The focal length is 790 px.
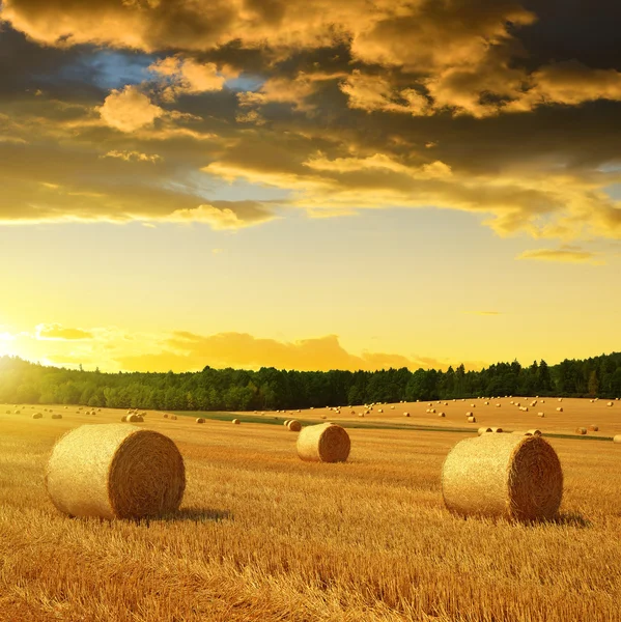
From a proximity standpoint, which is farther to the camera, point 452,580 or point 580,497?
point 580,497

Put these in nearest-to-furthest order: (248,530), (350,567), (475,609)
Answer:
(475,609), (350,567), (248,530)

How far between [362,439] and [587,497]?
81.9ft

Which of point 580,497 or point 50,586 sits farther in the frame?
point 580,497

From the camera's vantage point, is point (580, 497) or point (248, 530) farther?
point (580, 497)

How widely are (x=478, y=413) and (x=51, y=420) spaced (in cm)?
4125

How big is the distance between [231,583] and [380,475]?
495 inches

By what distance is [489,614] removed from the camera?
7.48 m

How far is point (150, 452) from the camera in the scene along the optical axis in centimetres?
1420

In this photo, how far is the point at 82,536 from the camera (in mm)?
11203

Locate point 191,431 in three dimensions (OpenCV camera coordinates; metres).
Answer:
(-6.93, 7.02, 46.06)

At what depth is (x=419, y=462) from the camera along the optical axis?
25.4m

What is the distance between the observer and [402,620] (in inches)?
289

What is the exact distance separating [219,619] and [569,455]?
26.1 meters

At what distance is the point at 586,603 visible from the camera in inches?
302

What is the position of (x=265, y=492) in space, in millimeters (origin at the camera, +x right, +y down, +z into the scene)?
(-901, 3679, 16016)

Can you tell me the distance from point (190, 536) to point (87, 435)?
4.42m

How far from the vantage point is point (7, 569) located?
9.20 meters

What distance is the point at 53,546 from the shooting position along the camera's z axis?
10.5 m

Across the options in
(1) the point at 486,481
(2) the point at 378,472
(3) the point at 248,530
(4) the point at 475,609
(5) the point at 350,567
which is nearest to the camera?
(4) the point at 475,609

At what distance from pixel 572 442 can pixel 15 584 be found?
3849 cm

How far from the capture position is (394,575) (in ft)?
28.6

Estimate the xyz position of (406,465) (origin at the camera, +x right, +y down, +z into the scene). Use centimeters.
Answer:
(293, 471, 2408)
